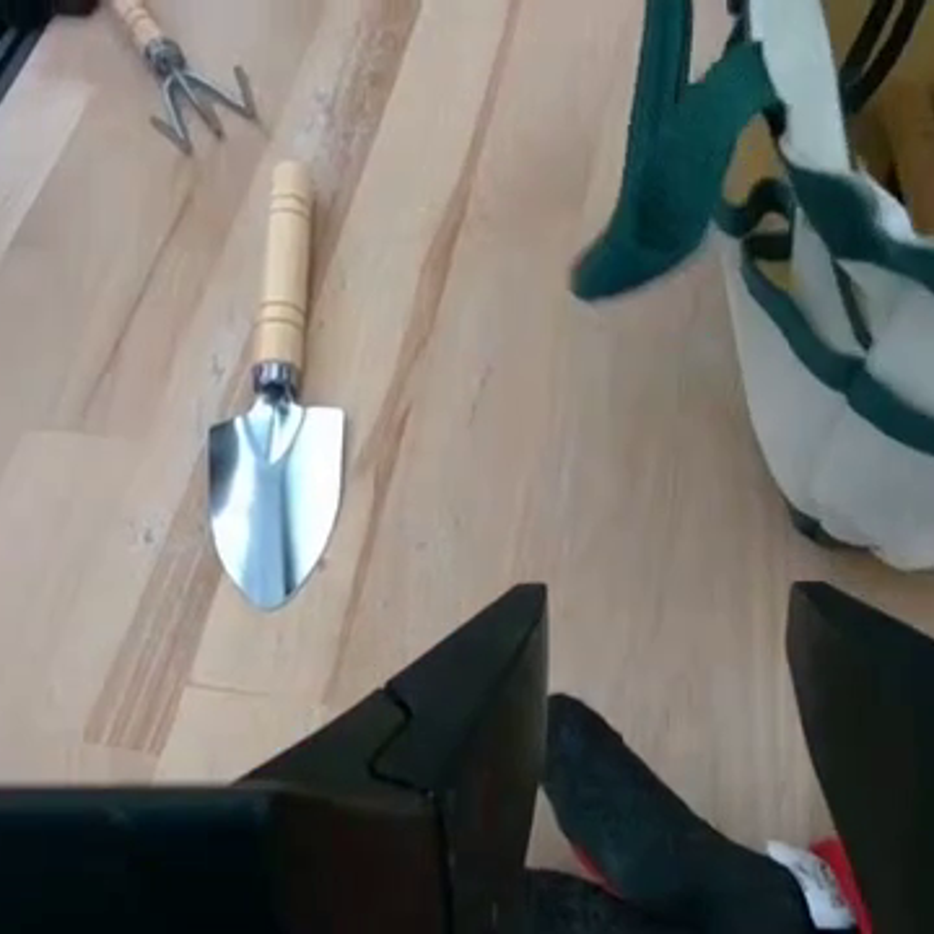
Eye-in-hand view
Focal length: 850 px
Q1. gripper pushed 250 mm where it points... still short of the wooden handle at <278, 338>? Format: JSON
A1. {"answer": false}

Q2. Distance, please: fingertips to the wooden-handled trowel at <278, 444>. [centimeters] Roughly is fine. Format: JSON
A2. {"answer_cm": 21}

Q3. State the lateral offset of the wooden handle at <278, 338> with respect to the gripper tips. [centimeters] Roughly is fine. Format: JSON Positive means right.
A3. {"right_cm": -12}

